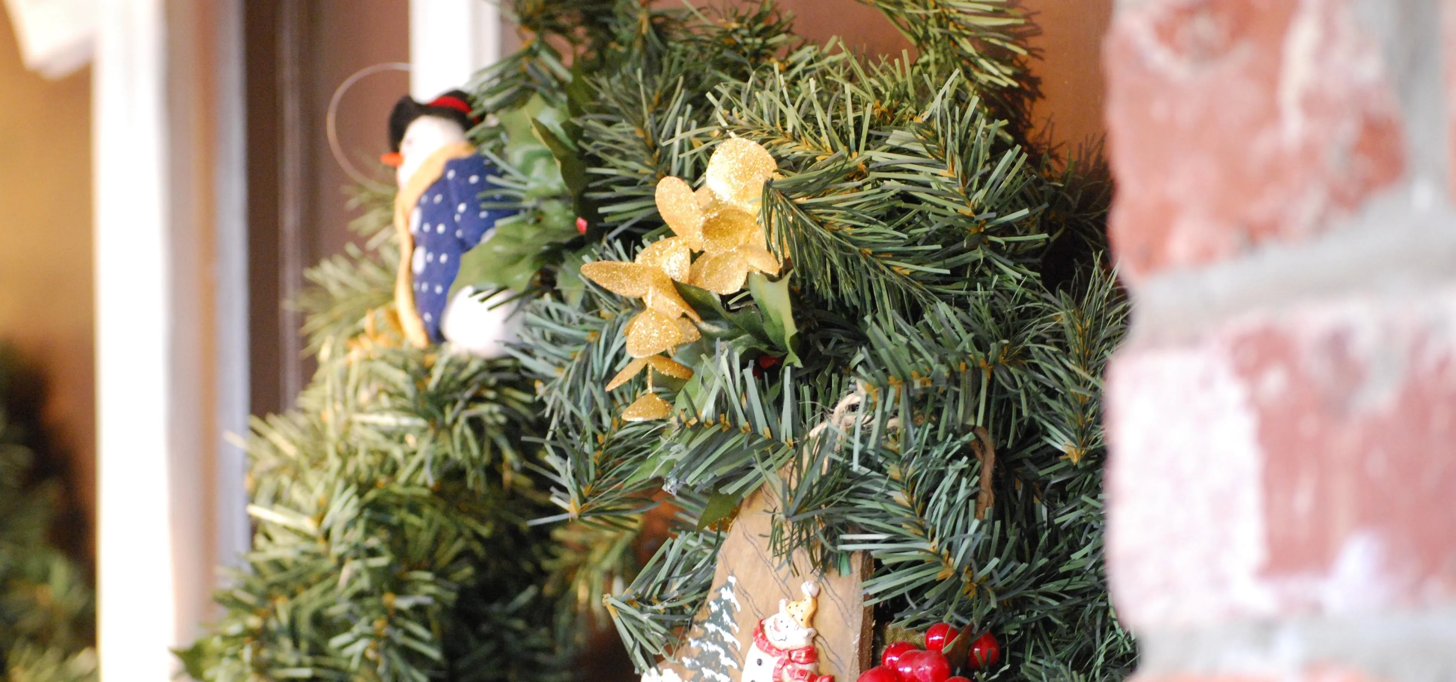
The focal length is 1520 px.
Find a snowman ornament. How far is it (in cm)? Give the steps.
Pixel: (443, 227)
Opposite edges: (428, 102), (460, 349)
Size in pixels = √((460 - 428)² + (349 - 102)²) = 249 px
Actual size ≈ 9.0 cm
Distance = focal length × actual size / size in pixels = 1520 × 9.0 / 249 = 54.9 cm
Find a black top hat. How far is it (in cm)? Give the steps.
Pixel: (434, 108)
Opposite edges: (389, 124), (469, 103)
Size in pixels = √((469 - 389)² + (124 - 103)²) = 83 px
Actual size ≈ 3.1 cm
Distance = focal length × actual size / size in pixels = 1520 × 3.1 / 83 = 56.8 cm
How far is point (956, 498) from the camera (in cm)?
39.1
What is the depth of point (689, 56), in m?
0.486
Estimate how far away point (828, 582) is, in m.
0.410
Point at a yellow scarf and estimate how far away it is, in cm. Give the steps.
Pixel: (408, 239)
Opposite edges: (405, 337), (436, 150)
Size in pixels = √((436 - 405)² + (337 - 150)²) = 190 px
Actual size ≈ 7.0 cm
Distance = focal length × actual size / size in pixels = 1520 × 7.0 / 190 = 56.0 cm
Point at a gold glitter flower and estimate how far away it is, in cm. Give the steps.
Pixel: (674, 260)
Opposite edges: (622, 415), (753, 141)
Size in pixels = √((753 - 622)² + (415 - 141)²) = 304 px
Actual size ≈ 8.6 cm
Distance = focal length × actual size / size in pixels = 1520 × 8.6 / 304 = 43.0 cm
